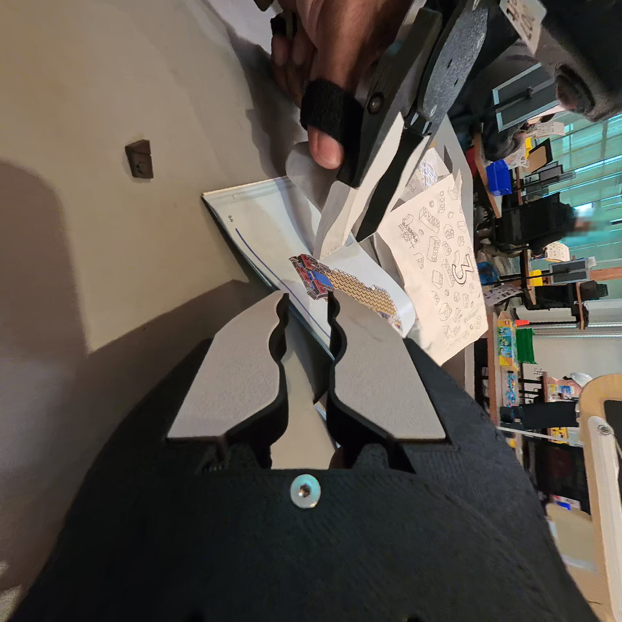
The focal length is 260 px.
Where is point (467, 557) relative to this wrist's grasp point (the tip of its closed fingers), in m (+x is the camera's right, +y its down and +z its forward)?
(0.026, 0.048, -0.102)

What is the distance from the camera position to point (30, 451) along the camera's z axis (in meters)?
0.094

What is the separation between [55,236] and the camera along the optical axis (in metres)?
0.103

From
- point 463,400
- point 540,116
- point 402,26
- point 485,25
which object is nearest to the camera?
point 463,400

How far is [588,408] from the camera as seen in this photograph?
353 millimetres

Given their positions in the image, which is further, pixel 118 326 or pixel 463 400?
pixel 118 326

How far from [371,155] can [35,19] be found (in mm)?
148

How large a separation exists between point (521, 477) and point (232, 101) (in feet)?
0.736

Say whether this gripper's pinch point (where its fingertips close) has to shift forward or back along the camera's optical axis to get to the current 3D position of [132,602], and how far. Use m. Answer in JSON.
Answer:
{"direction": "back", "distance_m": 0.106}

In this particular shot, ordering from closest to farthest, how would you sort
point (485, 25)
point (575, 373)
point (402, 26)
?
point (402, 26) → point (485, 25) → point (575, 373)

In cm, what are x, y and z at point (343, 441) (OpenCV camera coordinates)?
(0.9, 3.7, 7.5)

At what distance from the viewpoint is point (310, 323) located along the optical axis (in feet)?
0.549

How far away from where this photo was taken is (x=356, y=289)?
0.204 meters

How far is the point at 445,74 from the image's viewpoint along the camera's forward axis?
0.137 metres

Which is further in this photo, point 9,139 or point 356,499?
point 9,139

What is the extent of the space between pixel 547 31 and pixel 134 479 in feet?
0.686

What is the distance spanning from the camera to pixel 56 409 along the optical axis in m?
0.099

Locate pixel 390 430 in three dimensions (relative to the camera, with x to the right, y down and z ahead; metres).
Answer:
(0.020, 0.030, 0.064)

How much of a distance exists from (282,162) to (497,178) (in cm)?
236.5

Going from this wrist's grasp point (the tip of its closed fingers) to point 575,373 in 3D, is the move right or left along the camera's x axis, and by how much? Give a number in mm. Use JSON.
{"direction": "right", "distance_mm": 2892}

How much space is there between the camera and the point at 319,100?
0.446 feet

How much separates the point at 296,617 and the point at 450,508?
0.100 feet

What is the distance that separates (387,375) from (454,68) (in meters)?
0.173

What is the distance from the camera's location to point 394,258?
25.6cm

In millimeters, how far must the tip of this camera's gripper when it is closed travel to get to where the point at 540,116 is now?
2953

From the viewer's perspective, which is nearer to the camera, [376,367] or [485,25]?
[376,367]

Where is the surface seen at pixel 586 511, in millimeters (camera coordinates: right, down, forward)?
(2426, 1760, 2295)
